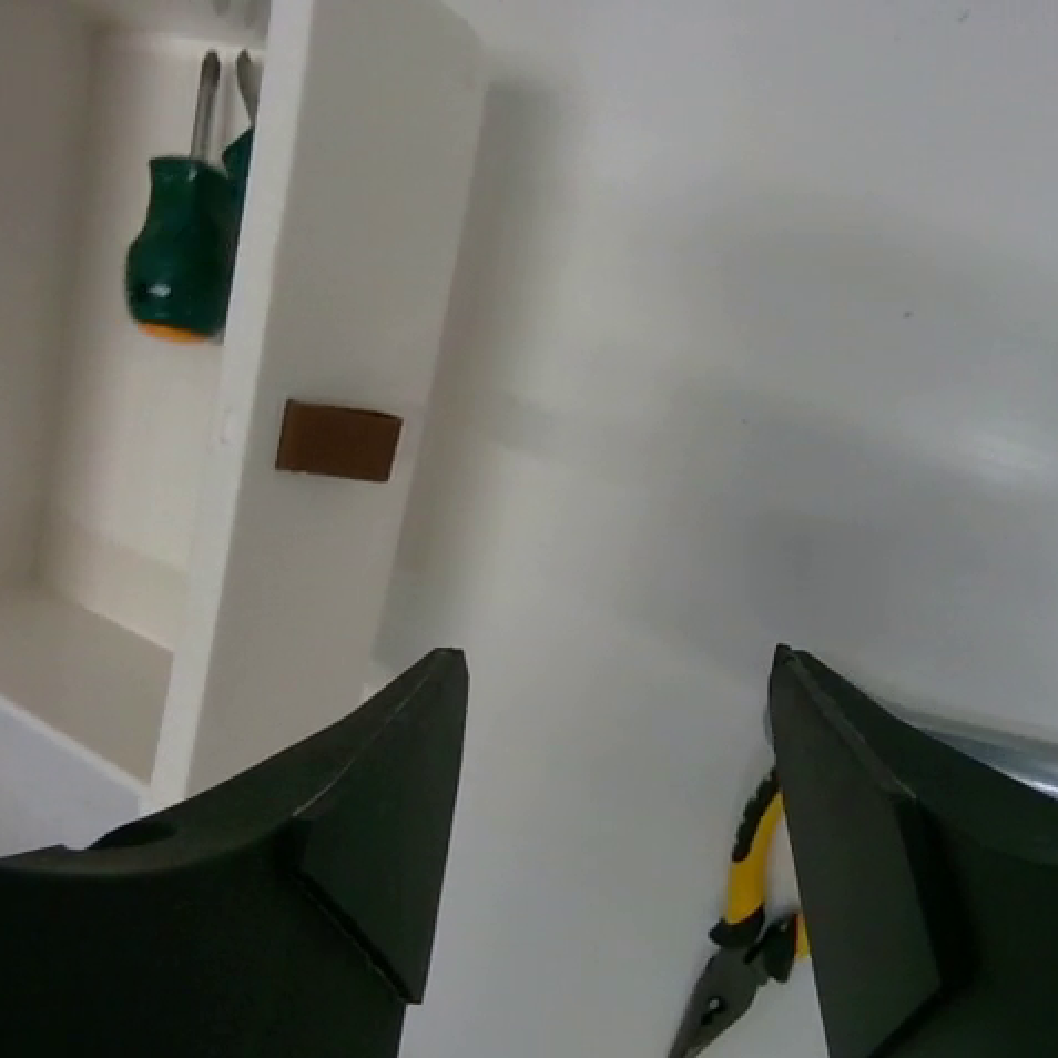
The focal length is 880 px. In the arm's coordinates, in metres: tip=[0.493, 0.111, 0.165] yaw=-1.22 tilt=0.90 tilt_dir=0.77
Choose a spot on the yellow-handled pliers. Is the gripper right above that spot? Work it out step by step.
Yellow-handled pliers: pixel (748, 943)
Where the gripper would land: (847, 577)
Gap right in the image ~ -0.032 m
Gap up in the image ~ -0.138 m
Image right, in the arm's axes = (cos(yaw), sin(yaw)) = (cos(-1.22), sin(-1.22)) = (0.344, -0.939)
Image up, in the arm's axes = (-sin(yaw), cos(yaw)) = (0.939, 0.344)
Move = gap right * image right + gap up * image up = -0.032 * (0.344, -0.939) + (-0.138) * (0.939, 0.344) = (-0.141, -0.017) m
Target = tip + move = (0.493, 0.111) + (-0.141, -0.017) = (0.352, 0.094) m
Length of the move = sqrt((-0.141)**2 + (-0.017)**2) = 0.142 m
Lined up (within 0.02 m)? 0.142 >= 0.02, so no
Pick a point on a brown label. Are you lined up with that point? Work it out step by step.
Brown label: pixel (340, 440)
Where the gripper would land: (847, 577)
Gap right in the image ~ -0.123 m
Gap up in the image ~ 0.046 m
Image right, in the arm's axes = (cos(yaw), sin(yaw)) = (cos(-1.22), sin(-1.22)) = (0.344, -0.939)
Image up, in the arm's axes = (-sin(yaw), cos(yaw)) = (0.939, 0.344)
Move = gap right * image right + gap up * image up = -0.123 * (0.344, -0.939) + 0.046 * (0.939, 0.344) = (0.001, 0.131) m
Target = tip + move = (0.493, 0.111) + (0.001, 0.131) = (0.494, 0.242) m
Length of the move = sqrt(0.001**2 + 0.131**2) = 0.131 m
Lined up (within 0.02 m)? 0.131 >= 0.02, so no
